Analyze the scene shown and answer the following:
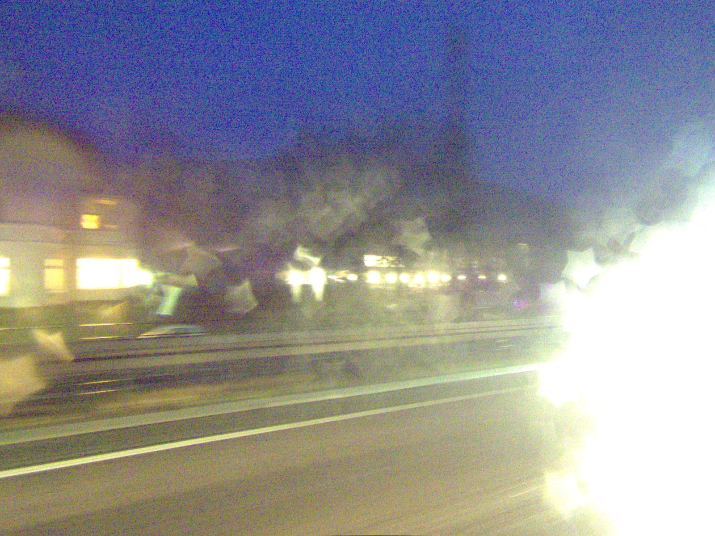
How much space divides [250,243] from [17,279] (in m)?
13.7

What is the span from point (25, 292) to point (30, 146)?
8.11 metres

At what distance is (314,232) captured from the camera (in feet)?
110

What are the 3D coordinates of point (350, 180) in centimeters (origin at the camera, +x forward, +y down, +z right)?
(3610, -685, -51)

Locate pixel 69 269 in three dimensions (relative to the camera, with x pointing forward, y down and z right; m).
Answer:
(31.86, 0.09, -20.13)

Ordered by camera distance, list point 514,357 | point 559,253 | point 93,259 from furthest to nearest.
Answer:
point 559,253 → point 93,259 → point 514,357

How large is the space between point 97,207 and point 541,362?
131 feet

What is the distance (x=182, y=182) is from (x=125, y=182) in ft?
11.0

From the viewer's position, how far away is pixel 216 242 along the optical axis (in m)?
31.5

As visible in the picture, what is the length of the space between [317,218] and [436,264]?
17.1 metres

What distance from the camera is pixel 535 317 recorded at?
7862 mm

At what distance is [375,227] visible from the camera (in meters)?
39.1

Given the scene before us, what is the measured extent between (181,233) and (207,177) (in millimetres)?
4444

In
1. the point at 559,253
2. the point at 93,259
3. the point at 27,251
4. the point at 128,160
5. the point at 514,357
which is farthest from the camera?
the point at 559,253

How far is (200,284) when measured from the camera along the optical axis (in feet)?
188

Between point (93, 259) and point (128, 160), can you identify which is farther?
point (93, 259)

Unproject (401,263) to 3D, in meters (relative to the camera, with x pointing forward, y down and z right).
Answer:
(39.04, -0.34, 3.93)

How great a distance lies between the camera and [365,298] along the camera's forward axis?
34948mm

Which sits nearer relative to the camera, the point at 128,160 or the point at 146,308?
the point at 146,308

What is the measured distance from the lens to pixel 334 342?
594 centimetres

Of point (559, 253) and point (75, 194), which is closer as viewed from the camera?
point (75, 194)

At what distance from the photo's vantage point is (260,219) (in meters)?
34.4

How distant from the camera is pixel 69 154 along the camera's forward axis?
34.3 m
